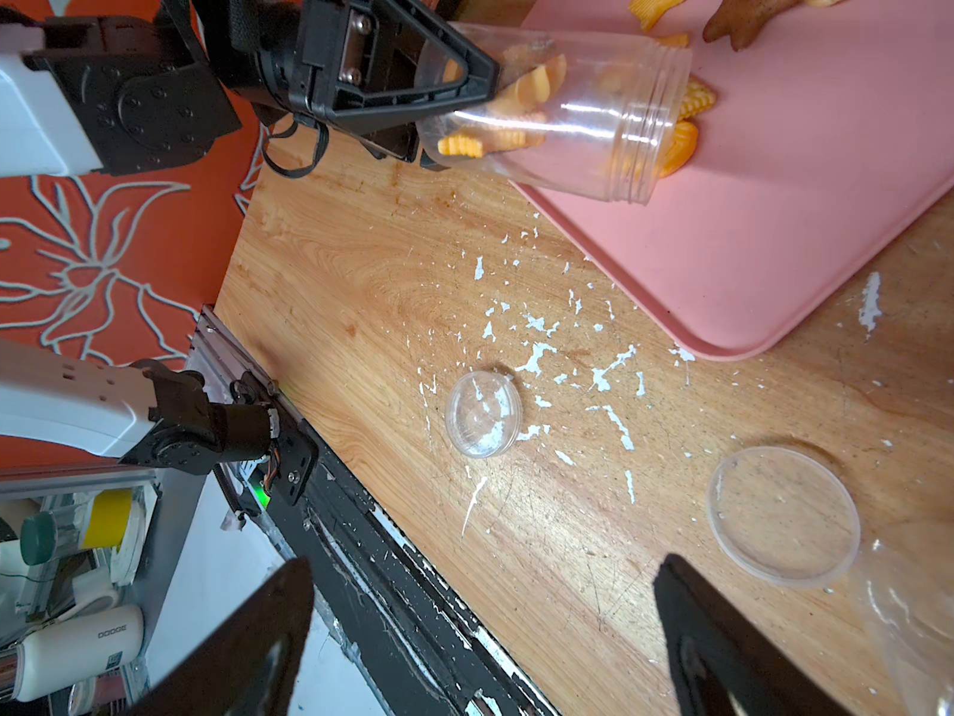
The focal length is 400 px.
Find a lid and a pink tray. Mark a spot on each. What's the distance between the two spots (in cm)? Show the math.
Lid: at (781, 508), depth ≈ 21.5 cm
Pink tray: at (873, 95), depth ≈ 21.2 cm
Gap across the image ≈ 21.0 cm
Depth gap = 21.5 − 21.2 = 0.3 cm
Total distance = √(gap across the image² + depth gap²) = √(21.0² + 0.3²) = 21.0 cm
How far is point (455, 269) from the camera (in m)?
0.37
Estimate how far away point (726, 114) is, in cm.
25.2
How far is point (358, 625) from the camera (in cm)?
38.0
